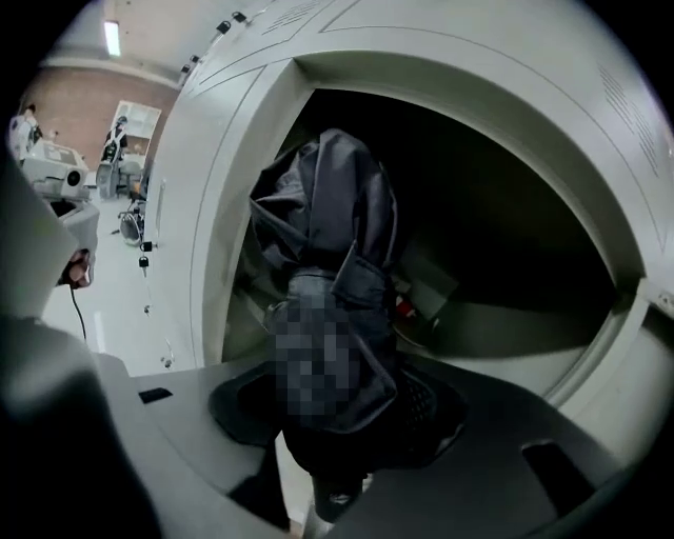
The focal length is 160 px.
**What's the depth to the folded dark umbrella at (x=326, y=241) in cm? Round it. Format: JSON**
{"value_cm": 10}

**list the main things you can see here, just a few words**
folded black fabric item, open cabinet, gripper, padlocks, people, ceiling light

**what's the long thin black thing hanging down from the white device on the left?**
it's a cable.

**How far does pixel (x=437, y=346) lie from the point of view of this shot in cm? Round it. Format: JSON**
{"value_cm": 27}

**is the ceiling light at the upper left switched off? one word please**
no

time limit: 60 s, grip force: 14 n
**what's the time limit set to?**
the time limit is 60 s.

